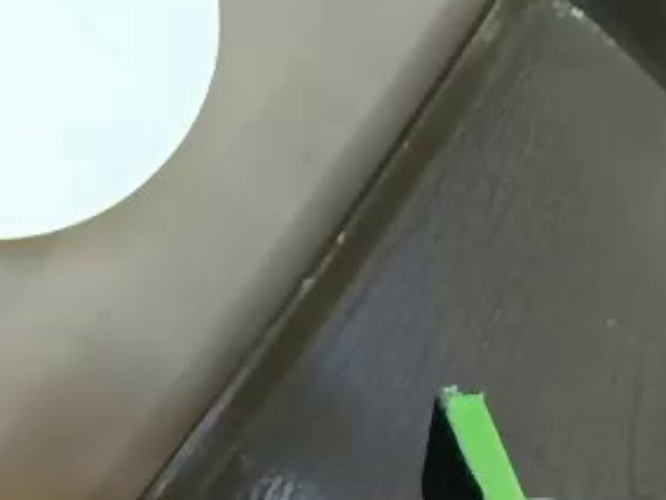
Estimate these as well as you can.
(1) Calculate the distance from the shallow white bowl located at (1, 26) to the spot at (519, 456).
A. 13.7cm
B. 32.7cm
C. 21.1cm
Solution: C
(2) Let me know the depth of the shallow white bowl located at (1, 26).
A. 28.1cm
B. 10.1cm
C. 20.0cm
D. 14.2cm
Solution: C
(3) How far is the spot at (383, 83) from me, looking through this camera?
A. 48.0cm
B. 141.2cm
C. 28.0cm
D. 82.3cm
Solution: C
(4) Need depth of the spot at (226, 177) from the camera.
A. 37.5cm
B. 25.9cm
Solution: B
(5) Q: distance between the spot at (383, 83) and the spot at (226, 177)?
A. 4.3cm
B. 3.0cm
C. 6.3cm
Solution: C
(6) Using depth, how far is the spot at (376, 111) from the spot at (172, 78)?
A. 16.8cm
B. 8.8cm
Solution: B
